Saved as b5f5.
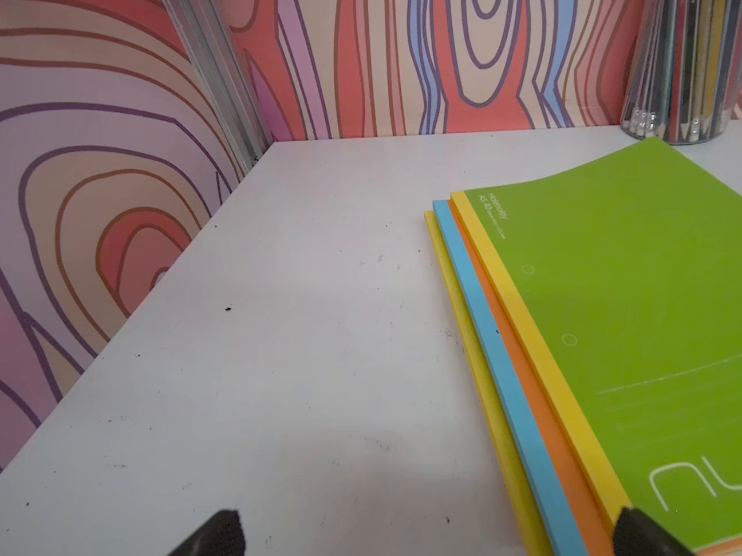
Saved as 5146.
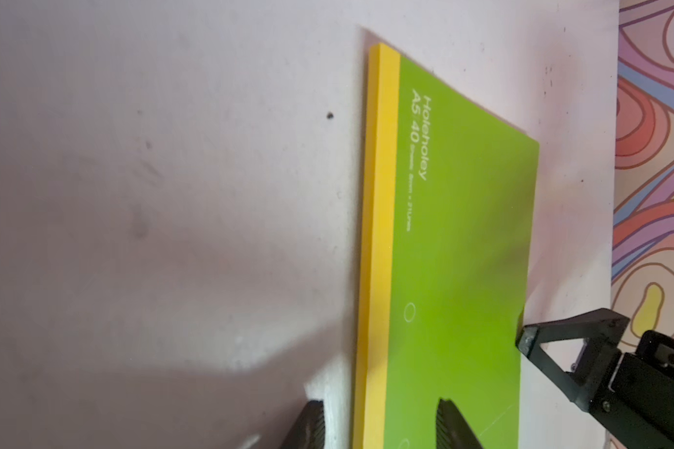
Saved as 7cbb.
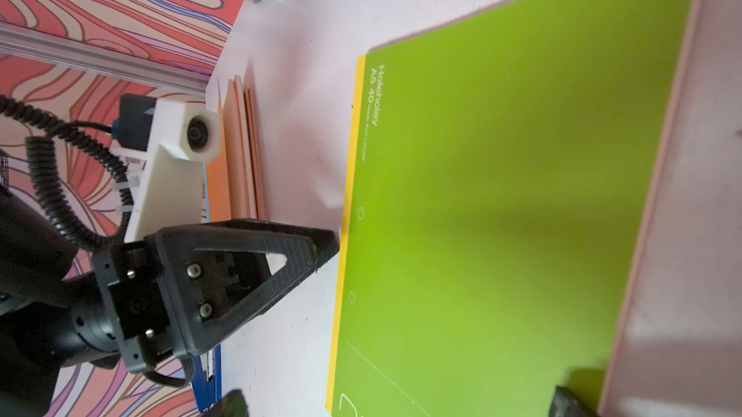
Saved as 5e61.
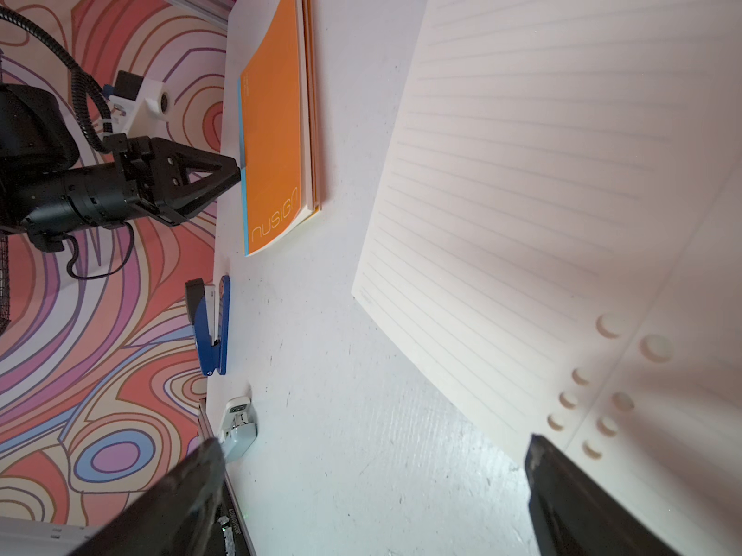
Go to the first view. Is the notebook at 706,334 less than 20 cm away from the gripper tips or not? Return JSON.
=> {"answer": true}
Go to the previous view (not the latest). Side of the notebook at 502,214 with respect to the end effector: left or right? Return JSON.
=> {"answer": "right"}
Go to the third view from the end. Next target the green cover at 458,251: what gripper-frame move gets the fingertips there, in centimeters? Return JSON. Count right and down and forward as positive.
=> {"right_cm": 4, "down_cm": -2, "forward_cm": 6}
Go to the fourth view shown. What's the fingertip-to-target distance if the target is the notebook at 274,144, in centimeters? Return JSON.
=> {"answer_cm": 30}
